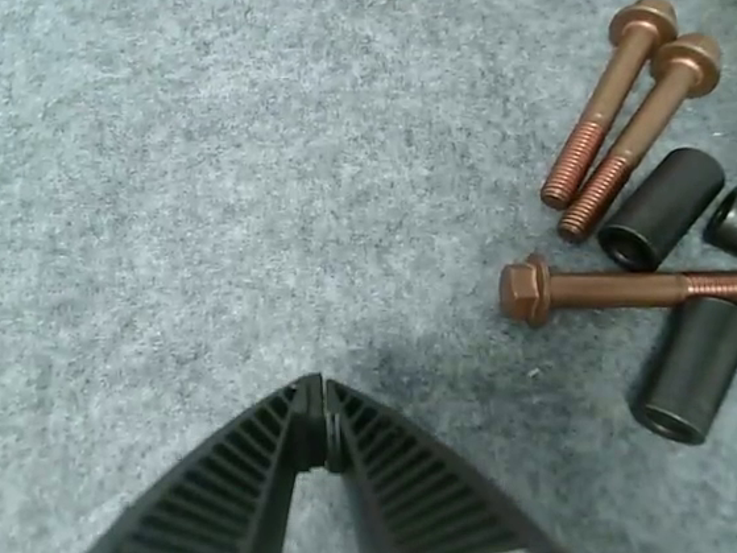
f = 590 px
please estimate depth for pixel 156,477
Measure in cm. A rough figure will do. Roughly 16 cm
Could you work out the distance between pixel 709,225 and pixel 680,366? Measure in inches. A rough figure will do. Roughly 2 in
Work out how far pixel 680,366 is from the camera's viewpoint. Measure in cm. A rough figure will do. Roughly 15 cm
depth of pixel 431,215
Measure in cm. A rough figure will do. Roughly 18 cm
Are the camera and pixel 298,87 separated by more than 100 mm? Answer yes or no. Yes
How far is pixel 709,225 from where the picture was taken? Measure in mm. Roughly 171 mm
